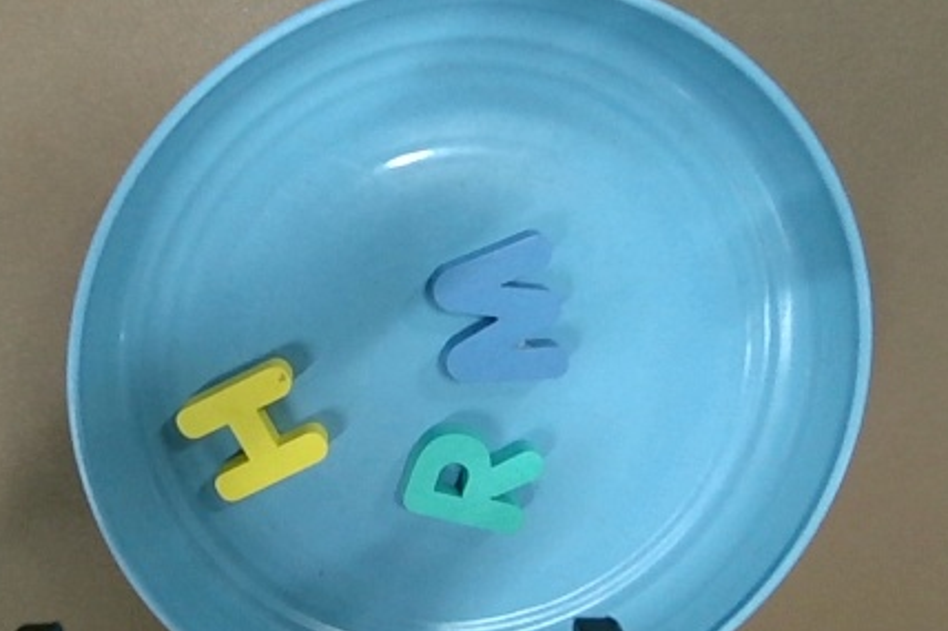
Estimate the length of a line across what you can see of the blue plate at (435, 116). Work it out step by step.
Physical size ≈ 19.3 cm
Edge pixels: (98, 516), (841, 186)
Apparent size = √((841 − 98)² + (516 − 186)²) = 813 px
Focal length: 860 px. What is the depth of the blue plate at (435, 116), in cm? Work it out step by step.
Distance from the camera = focal length × physical size / apparent size = 860 × 19.3 / 813 = 20.4 cm
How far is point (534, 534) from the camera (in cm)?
23.9
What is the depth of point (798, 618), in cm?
26.1
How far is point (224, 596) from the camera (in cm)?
22.6
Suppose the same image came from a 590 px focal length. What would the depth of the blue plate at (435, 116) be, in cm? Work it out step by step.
Distance from the camera = focal length × physical size / apparent size = 590 × 19.3 / 813 = 14.0 cm
